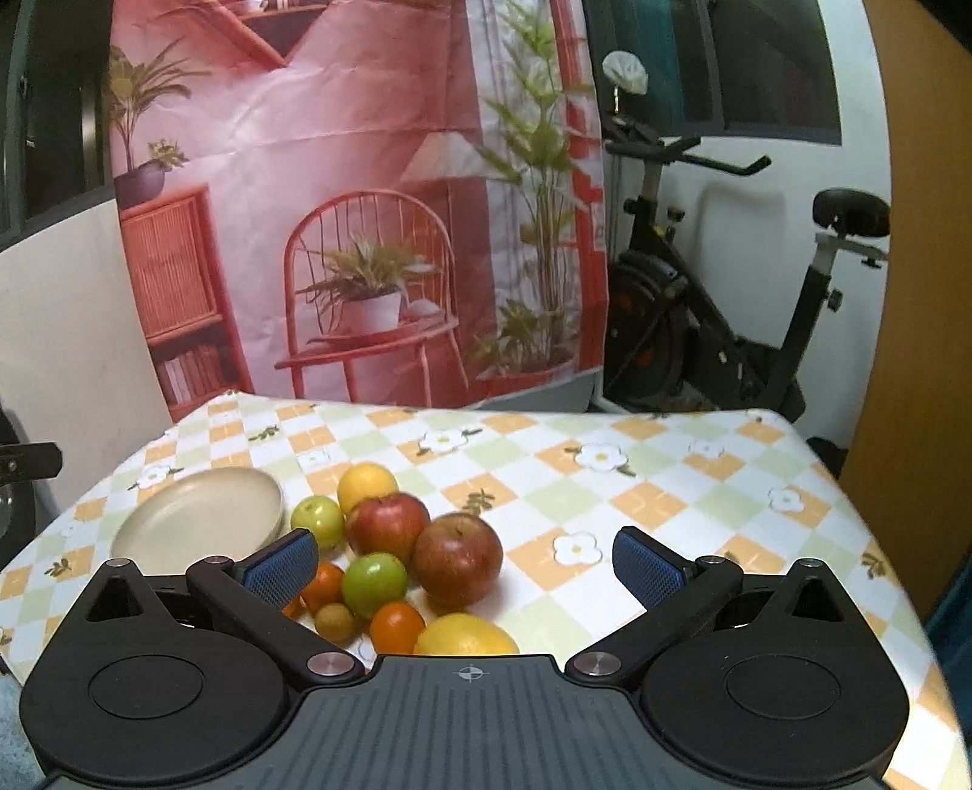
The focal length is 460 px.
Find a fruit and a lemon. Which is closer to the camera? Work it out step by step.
Fruit: pixel (457, 558), depth: about 28.2 cm
Lemon: pixel (366, 481), depth: about 37.2 cm
Depths: 28.2 < 37.2
Closer: fruit
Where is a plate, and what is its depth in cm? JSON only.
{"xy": [228, 511], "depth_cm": 41.7}
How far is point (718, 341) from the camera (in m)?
0.944
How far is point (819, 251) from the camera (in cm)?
73.3
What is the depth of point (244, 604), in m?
0.069
